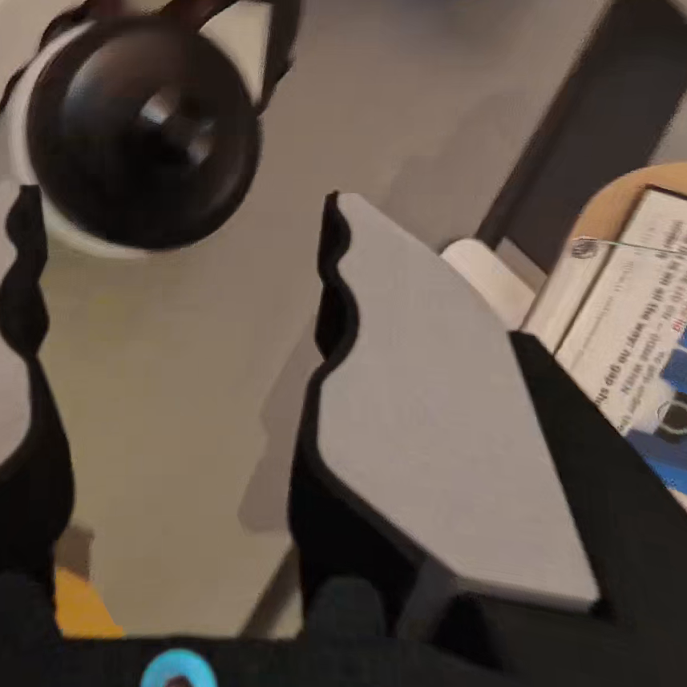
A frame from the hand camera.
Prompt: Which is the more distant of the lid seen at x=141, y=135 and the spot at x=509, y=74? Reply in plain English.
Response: Of the lid seen at x=141, y=135 and the spot at x=509, y=74, the more distant from the viewpoint is the spot at x=509, y=74.

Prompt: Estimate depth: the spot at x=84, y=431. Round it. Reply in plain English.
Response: From the viewpoint of this photo, the spot at x=84, y=431 is 38 cm away.

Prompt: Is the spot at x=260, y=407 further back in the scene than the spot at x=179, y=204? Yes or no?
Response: yes

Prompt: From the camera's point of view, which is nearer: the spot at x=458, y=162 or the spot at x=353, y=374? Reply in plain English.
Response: Comparing the spot at x=458, y=162 with the spot at x=353, y=374, the nearer to the camera is the spot at x=353, y=374.

